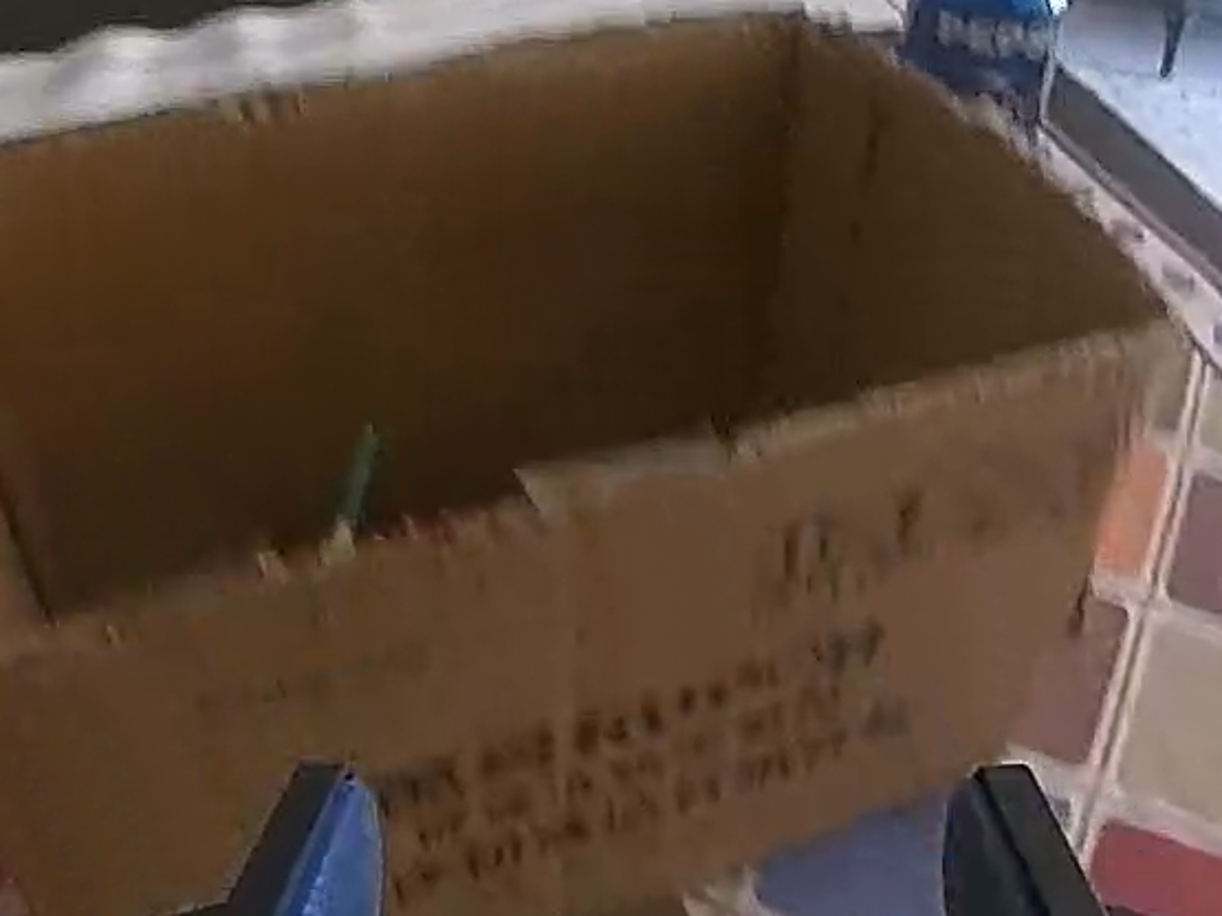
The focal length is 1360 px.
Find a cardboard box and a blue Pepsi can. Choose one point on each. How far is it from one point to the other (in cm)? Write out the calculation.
Cardboard box: at (743, 371), depth ≈ 40.4 cm
Blue Pepsi can: at (987, 3), depth ≈ 48.3 cm
Offset in the image plane ≈ 17.6 cm
Depth offset = 48.3 - 40.4 = 7.9 cm
Distance = sqrt(offset in the image plane^2 + depth offset^2) = sqrt(17.6^2 + 7.9^2) = 19.3 cm
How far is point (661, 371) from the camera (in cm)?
39.0
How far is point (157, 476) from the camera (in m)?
0.337
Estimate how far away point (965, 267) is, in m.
0.308
